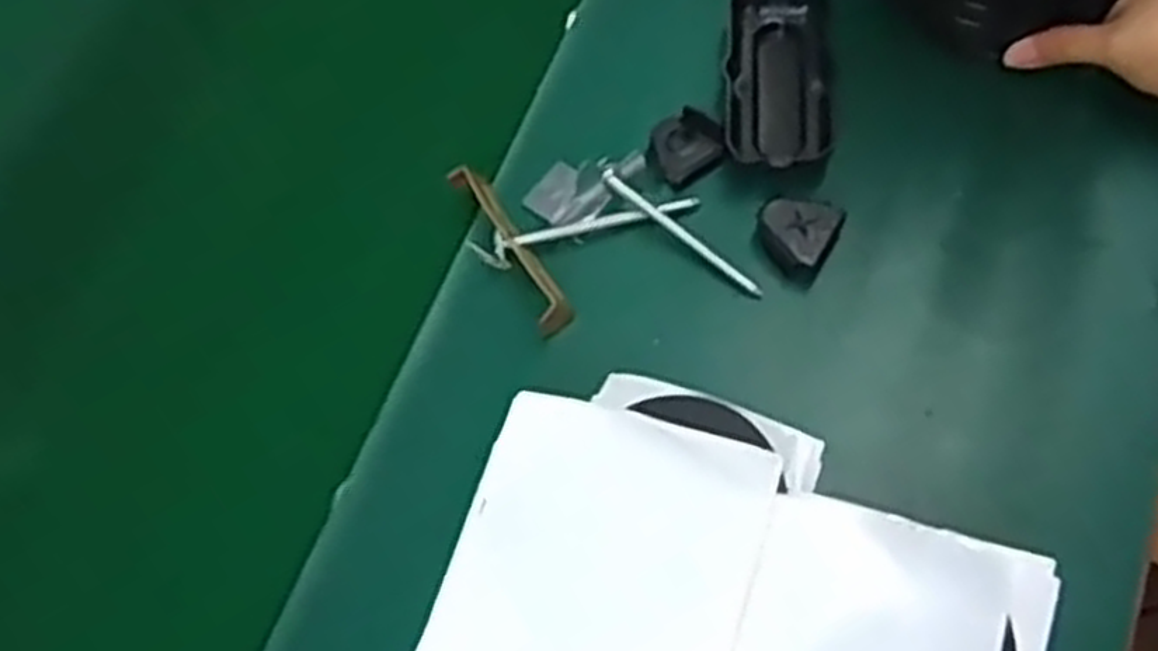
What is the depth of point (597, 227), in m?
0.54
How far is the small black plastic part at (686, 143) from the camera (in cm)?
56.2
